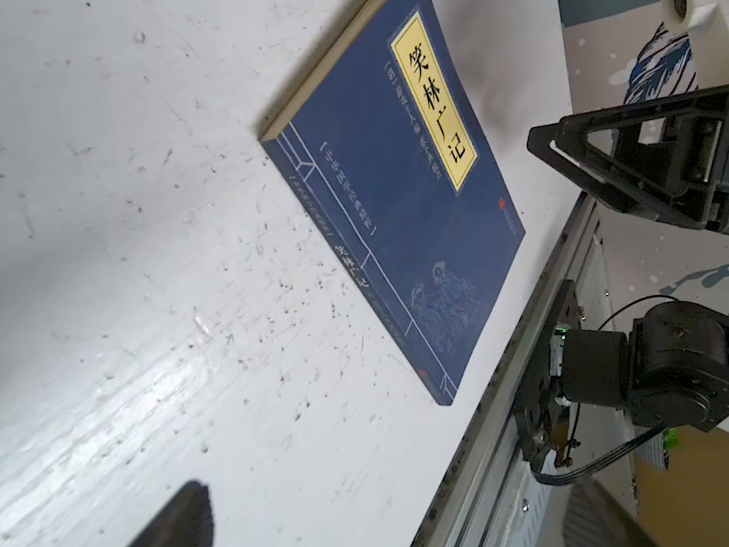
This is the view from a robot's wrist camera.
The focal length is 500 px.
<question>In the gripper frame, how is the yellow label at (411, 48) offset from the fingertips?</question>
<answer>16 mm right / 46 mm up / 200 mm forward</answer>
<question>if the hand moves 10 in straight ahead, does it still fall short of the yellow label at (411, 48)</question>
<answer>no</answer>
